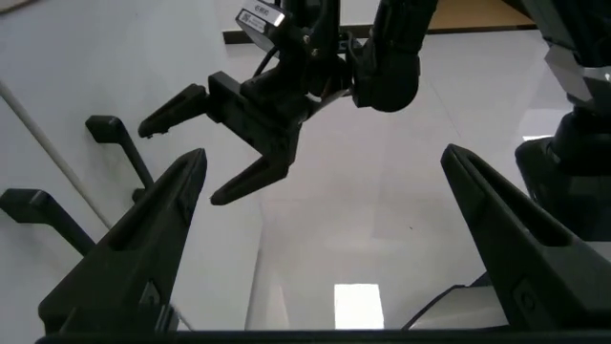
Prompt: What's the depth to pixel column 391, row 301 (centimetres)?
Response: About 81.6 cm.

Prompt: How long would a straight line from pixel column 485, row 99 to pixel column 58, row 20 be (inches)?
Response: ~66.2 in

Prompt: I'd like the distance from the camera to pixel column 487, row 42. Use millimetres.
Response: Approximately 2004 mm.

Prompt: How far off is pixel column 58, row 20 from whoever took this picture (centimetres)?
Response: It's about 21.9 cm away.

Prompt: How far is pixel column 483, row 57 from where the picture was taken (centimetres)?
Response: It's roughly 183.0 cm from the lens.

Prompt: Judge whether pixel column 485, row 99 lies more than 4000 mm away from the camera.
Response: No

